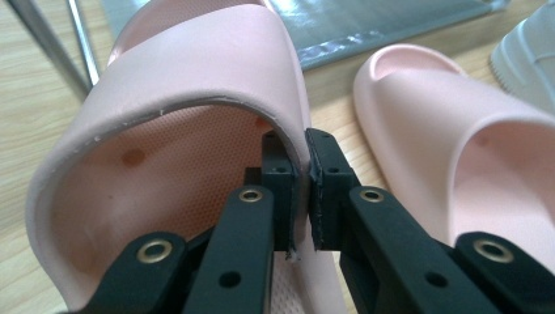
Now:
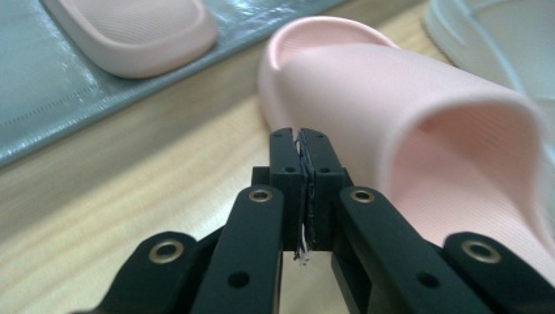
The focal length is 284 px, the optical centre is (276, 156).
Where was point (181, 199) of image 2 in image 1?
hidden
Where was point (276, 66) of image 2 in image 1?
[374, 77]
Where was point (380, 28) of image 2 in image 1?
[453, 59]
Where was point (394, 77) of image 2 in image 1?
[473, 98]
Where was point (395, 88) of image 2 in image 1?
[474, 104]
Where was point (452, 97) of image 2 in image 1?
[514, 115]
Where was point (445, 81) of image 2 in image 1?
[510, 105]
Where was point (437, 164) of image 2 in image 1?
[488, 170]
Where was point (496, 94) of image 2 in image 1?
[546, 119]
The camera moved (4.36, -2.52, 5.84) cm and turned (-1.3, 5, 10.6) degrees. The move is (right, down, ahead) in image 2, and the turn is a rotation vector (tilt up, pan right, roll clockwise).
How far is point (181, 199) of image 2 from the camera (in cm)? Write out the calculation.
Same point in image 1: hidden, so can't triangulate
Depth ~ 15.7 cm
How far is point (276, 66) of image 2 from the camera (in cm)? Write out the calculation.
Same point in image 1: (374, 77)
Lens distortion: small
With the camera's turn undone = (374, 77) rotated by (1.3, -5, -10.6) degrees = (331, 58)
Shift in x = 331 - 276 = 55 px
Pixels from centre = 331 - 276 = 55 px
Depth = (focal length * move right - pixels from centre * move ahead) / shift = (284 * 4.36 - 55 * 5.84) / 55 = (1238.24 - 321.2) / 55 = 917.04 / 55 = 16.7 cm
